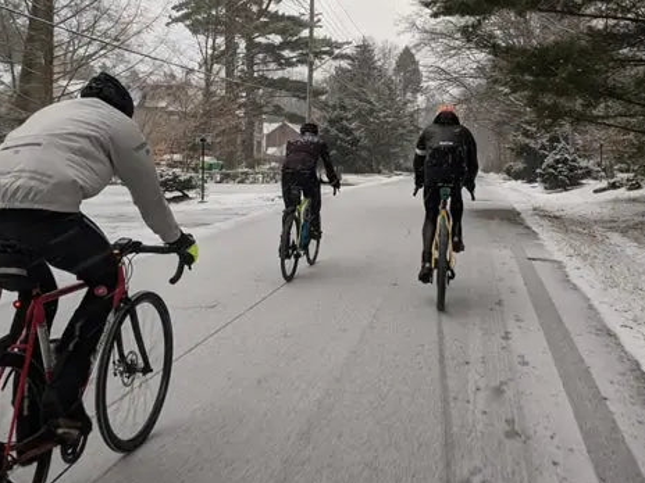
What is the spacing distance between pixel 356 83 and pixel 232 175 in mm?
22512

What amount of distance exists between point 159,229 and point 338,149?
44.5 meters

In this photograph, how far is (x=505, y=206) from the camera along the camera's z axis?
19289 millimetres

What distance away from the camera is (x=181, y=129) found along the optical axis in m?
31.1

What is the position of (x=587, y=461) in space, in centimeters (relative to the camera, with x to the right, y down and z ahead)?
(130, 108, 314)

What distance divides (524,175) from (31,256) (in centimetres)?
3786

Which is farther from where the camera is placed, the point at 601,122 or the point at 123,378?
the point at 601,122

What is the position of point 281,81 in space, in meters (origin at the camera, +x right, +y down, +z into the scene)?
(-2.71, -10.64, 42.66)

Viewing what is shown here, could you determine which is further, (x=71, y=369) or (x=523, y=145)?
(x=523, y=145)

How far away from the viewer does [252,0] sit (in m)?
36.8

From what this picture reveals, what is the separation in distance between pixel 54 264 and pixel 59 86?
724 inches

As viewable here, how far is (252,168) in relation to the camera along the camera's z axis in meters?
40.7

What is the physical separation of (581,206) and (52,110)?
18.6m

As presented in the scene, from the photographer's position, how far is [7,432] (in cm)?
241

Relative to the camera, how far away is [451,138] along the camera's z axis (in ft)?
20.4

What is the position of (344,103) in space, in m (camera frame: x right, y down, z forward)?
(1.61, -10.27, 47.72)

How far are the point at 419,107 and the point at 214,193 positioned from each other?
166 feet

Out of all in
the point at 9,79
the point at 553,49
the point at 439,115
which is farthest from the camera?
the point at 9,79

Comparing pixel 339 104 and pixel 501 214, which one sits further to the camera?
pixel 339 104

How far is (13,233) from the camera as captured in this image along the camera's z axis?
242cm

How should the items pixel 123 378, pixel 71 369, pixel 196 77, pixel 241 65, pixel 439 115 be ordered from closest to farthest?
pixel 71 369 < pixel 123 378 < pixel 439 115 < pixel 196 77 < pixel 241 65

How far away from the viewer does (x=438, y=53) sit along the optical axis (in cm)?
3212

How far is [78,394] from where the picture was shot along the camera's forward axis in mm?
2659
